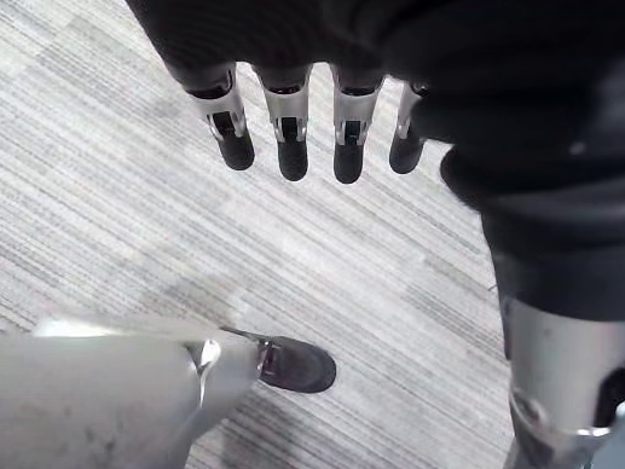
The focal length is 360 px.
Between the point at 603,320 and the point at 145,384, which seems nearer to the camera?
the point at 603,320

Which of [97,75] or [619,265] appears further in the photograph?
[97,75]

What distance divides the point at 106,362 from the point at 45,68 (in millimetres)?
599

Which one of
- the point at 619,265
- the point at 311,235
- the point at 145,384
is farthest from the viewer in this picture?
the point at 311,235

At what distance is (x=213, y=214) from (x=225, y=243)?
47mm

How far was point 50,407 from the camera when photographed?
0.115 metres

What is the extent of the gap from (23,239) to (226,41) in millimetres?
550

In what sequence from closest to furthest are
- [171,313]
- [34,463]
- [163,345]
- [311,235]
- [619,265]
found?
1. [619,265]
2. [34,463]
3. [163,345]
4. [171,313]
5. [311,235]

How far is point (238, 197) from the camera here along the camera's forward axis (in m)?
0.560

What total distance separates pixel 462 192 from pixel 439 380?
522mm

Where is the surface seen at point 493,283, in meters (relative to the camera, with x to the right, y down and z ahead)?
(0.293, 0.079, 0.574)

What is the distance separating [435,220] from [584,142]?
0.567 m

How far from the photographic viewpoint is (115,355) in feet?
0.523

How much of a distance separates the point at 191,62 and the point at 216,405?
0.701 ft

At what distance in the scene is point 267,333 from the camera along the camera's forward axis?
1.667ft

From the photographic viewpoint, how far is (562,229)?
6.1 cm

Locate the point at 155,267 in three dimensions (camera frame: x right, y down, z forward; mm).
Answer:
(-214, 46, 514)

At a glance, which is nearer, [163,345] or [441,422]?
[163,345]

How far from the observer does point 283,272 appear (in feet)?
1.757

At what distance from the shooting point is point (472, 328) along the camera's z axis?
549mm

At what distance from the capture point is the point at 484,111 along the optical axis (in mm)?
60

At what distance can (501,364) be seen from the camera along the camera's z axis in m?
0.539

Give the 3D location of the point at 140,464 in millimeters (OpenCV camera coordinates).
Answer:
(-69, 93, 146)
